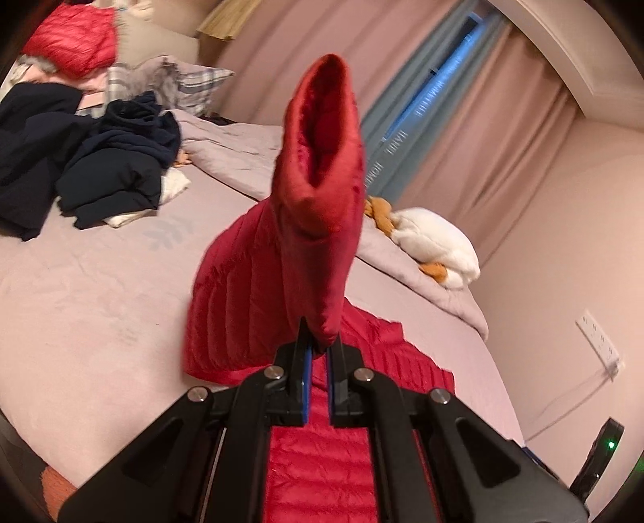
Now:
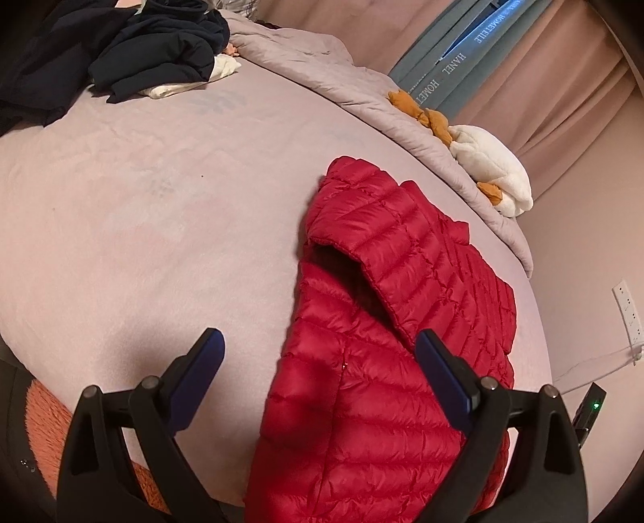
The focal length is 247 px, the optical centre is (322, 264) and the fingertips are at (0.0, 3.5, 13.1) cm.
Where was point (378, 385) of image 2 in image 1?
[301, 482]
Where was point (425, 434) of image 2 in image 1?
[349, 514]
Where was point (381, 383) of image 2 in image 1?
[305, 481]
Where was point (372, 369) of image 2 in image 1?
[296, 471]
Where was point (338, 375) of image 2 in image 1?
[269, 477]
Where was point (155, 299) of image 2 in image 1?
[139, 422]
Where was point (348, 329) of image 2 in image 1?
[275, 446]
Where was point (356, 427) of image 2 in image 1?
[286, 511]
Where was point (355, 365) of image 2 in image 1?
[282, 470]
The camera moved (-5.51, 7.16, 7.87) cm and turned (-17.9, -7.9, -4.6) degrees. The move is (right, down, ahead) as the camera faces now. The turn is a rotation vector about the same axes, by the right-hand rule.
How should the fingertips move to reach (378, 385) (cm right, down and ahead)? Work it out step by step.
Match in image 1: (301, 482)
Lens distortion: too large to triangulate
Estimated depth ~ 18.7 cm
Right of the camera ~ 4.7 cm
Down from the camera ~ 10.2 cm
Offset = (right, down, depth) - fingertips = (4.7, 10.2, 18.7) - (0.0, 3.5, 13.1) = (4.7, 6.7, 5.6) cm
Between the fingers? no
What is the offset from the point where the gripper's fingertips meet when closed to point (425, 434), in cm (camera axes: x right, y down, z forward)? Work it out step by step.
Match in image 1: (349, 514)
Lens distortion: too large to triangulate
Estimated depth ~ 17.1 cm
Right of the camera ~ 9.4 cm
Down from the camera ~ 15.5 cm
Offset = (right, down, depth) - fingertips = (9.4, 15.5, 17.1) - (0.0, 3.5, 13.1) = (9.4, 12.0, 4.0) cm
Between the fingers? no
